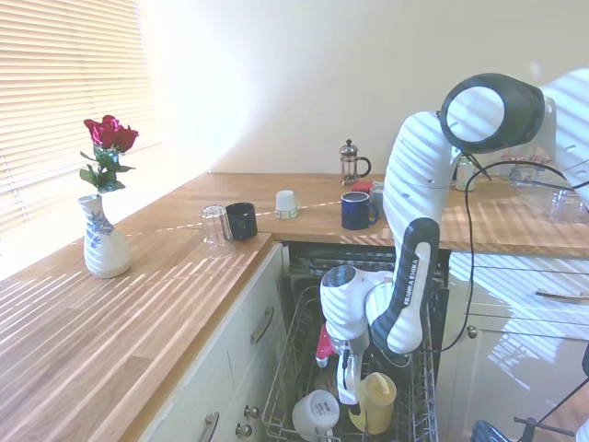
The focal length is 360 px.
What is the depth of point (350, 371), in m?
0.720
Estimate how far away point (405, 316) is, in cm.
59.7
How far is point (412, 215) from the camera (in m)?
0.570
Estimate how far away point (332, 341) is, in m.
0.752
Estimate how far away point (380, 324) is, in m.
0.611
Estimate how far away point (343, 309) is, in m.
0.701
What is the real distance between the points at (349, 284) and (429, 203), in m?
0.220
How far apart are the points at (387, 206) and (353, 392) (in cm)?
38.7
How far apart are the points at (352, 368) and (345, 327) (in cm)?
8.5
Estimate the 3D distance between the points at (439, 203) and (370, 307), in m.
0.233
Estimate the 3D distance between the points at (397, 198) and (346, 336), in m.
0.314
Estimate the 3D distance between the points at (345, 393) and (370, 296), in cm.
20.3
